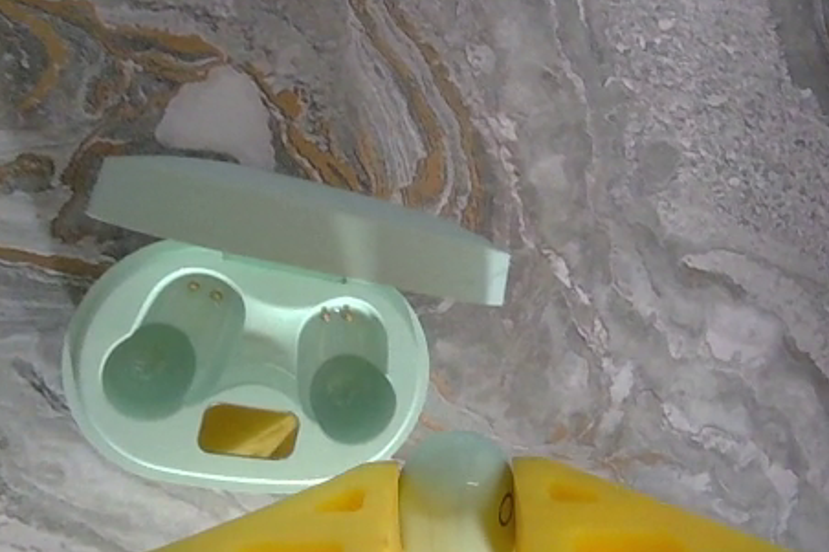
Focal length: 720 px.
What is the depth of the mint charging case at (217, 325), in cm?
11.7
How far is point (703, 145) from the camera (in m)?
0.173
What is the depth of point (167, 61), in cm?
12.7
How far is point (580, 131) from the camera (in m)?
0.159
